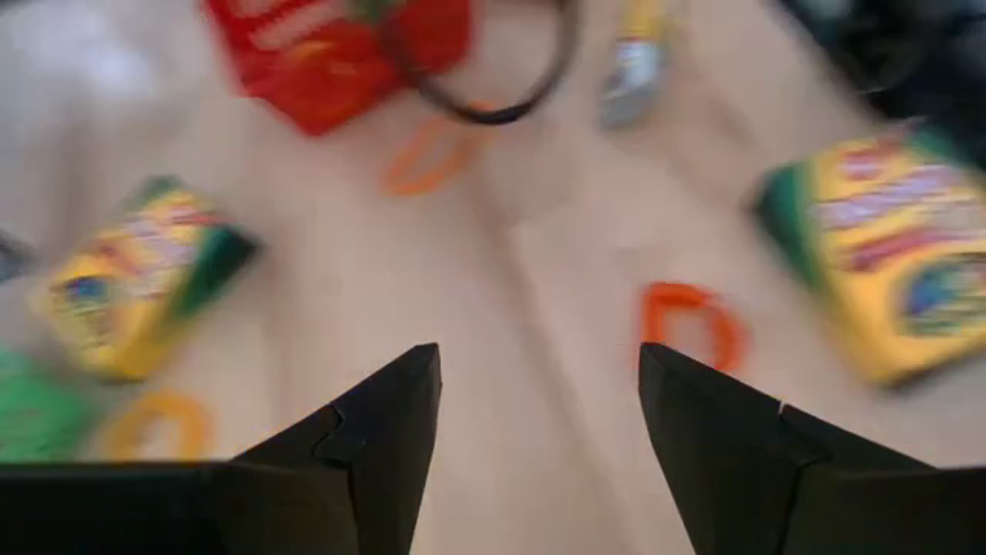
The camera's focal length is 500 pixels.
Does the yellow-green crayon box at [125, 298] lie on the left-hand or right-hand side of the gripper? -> The answer is left.
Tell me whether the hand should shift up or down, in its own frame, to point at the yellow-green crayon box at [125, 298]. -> The gripper should go down.
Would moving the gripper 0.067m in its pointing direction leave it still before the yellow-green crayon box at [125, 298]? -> yep
